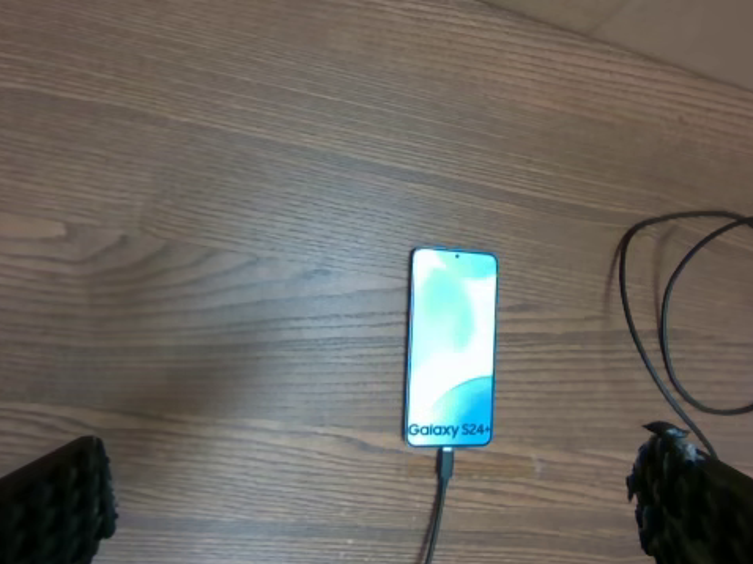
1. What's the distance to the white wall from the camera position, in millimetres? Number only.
Can't see any white wall.
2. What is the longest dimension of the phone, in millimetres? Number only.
157
